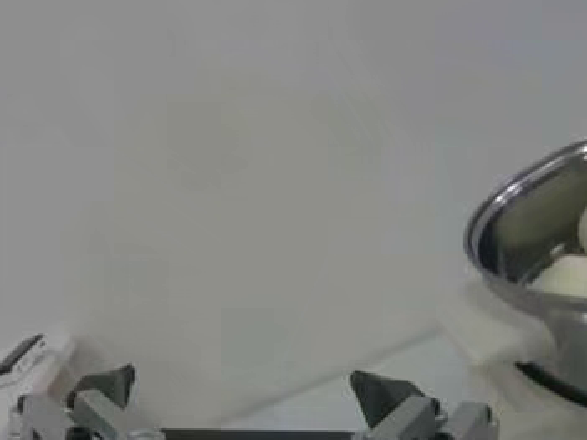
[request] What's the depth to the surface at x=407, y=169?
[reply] 676 mm, roughly.
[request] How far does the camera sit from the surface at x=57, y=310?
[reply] Estimated at 705 mm.
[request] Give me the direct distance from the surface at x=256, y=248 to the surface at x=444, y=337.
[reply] Around 259 mm, point to point.
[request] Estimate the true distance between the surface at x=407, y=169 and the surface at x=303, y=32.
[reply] I'd say 199 mm.
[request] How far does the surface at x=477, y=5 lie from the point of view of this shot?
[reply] 630 mm, roughly.
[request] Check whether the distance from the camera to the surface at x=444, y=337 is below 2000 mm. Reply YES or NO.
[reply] YES
